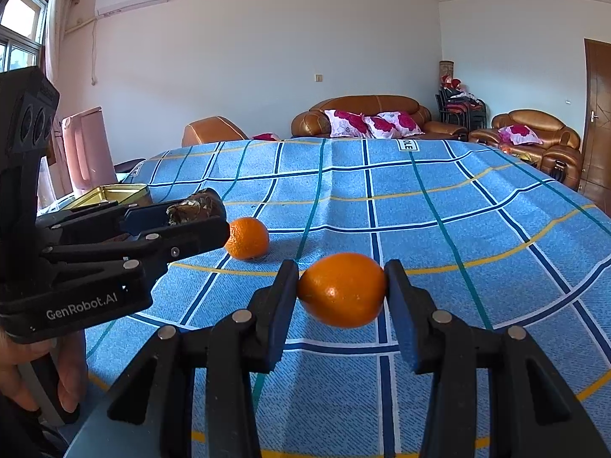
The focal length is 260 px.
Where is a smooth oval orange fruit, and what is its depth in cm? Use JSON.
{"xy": [342, 289], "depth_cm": 10.0}
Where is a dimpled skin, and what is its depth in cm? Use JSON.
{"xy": [246, 238], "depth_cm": 22.8}
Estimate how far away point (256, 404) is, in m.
0.110
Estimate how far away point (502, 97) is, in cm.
322.8
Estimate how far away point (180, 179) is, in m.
0.461
